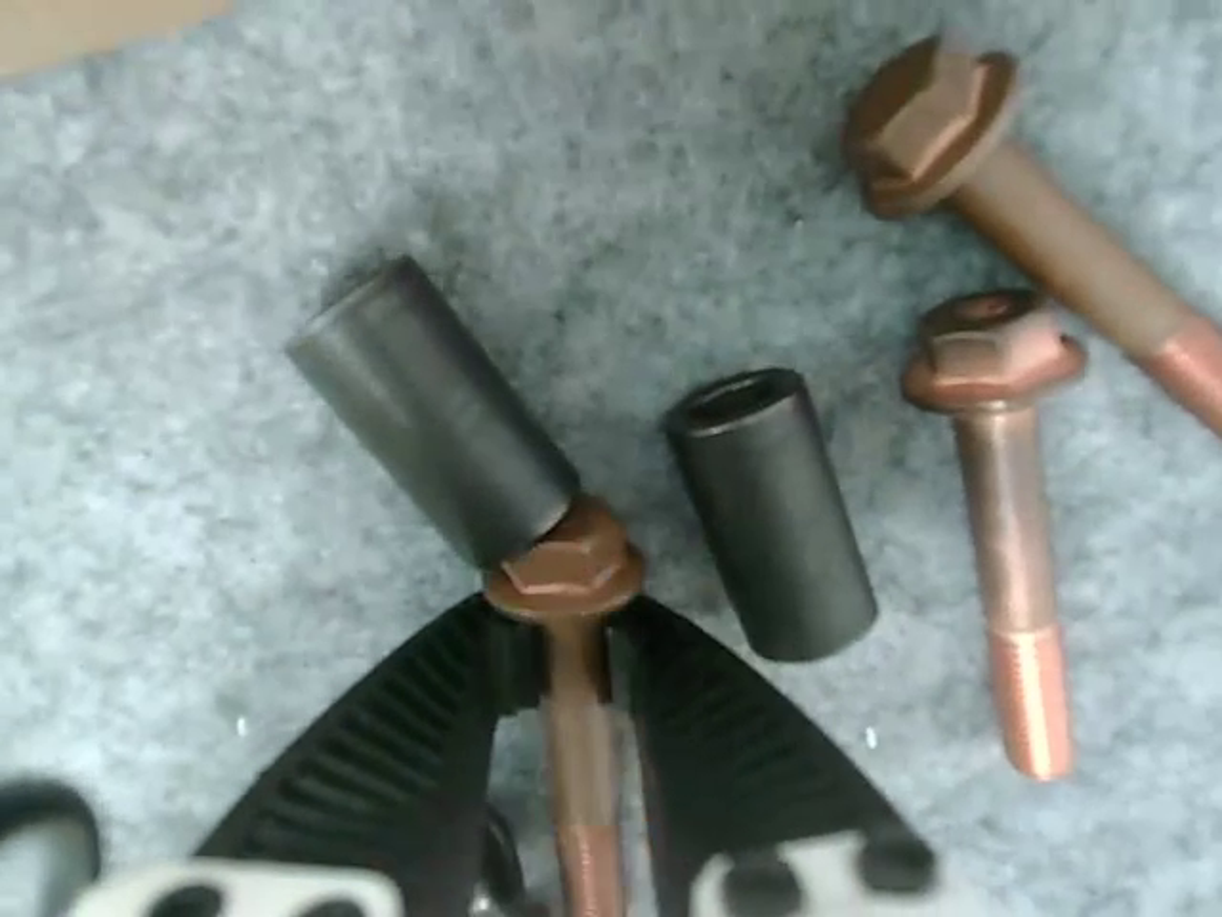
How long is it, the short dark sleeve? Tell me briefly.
3.7 centimeters.
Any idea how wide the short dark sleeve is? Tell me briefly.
About 1.8 centimeters across.
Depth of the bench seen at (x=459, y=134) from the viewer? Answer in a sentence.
I'd estimate 10.2 centimeters.
